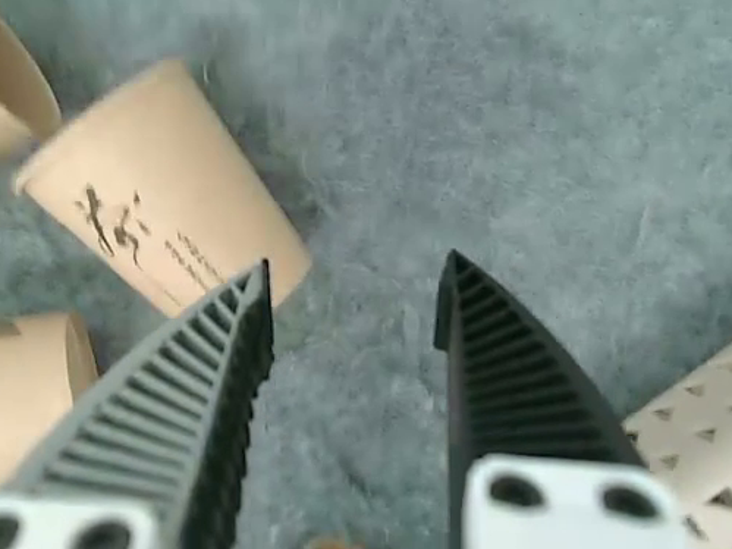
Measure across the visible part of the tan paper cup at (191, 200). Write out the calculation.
True span ≈ 5.8 cm
Edge pixels: (105, 259), (248, 162)
Apparent span = √((248 − 105)² + (259 − 162)²) = 173 px
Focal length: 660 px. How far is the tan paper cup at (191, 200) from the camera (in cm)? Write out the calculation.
Distance from the camera = focal length × true span ÷ apparent span = 660 × 5.8 ÷ 173 = 22.1 cm
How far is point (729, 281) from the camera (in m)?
0.283
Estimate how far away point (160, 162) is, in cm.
20.3
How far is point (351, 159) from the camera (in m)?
0.274
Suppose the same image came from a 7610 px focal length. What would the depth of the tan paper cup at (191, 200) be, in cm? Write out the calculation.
Distance from the camera = focal length × true span ÷ apparent span = 7610 × 5.8 ÷ 173 = 255.1 cm
